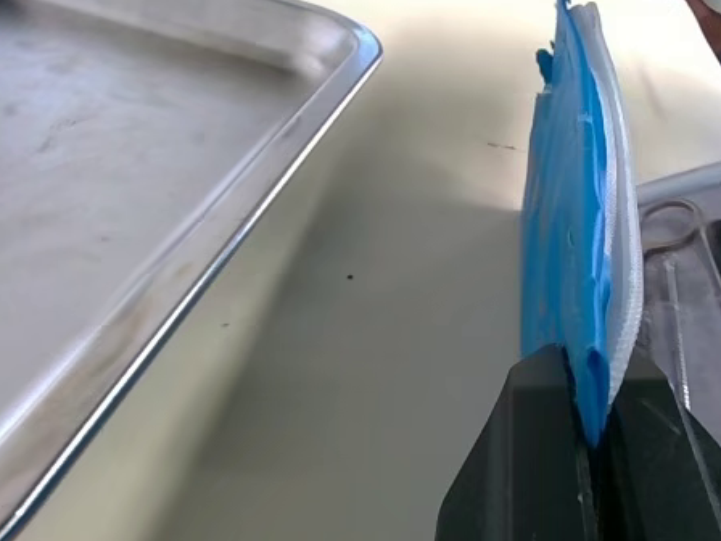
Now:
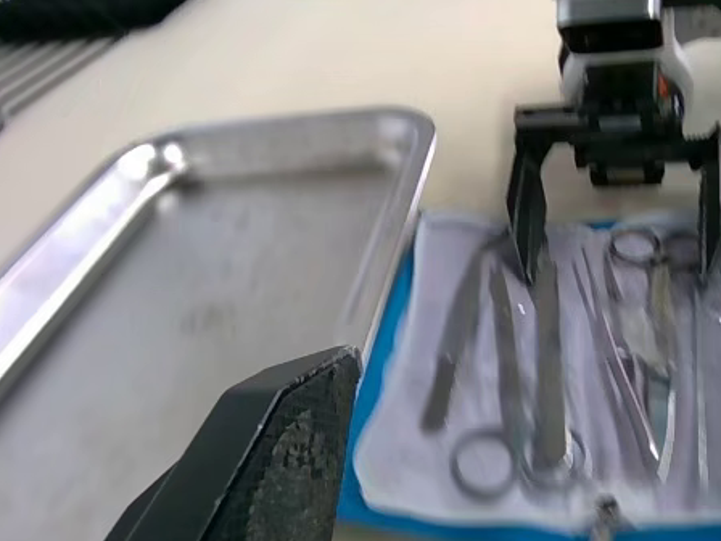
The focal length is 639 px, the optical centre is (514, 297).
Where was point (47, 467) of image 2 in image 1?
out of view
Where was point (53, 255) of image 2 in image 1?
out of view
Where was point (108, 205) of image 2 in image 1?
out of view
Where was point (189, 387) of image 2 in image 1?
out of view
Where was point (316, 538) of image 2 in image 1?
on the gripper
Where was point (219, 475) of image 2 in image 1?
on the gripper
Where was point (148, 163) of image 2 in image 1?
out of view
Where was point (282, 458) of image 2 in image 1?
on the gripper
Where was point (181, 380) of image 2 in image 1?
out of view
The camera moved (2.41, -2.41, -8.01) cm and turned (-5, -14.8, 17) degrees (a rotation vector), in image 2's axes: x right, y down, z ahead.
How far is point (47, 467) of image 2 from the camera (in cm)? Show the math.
Same point in image 1: out of view, so can't triangulate
Depth by eye ≈ 25.1 cm
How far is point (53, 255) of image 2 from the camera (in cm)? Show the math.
Same point in image 1: out of view, so can't triangulate
Depth by eye ≈ 32.5 cm
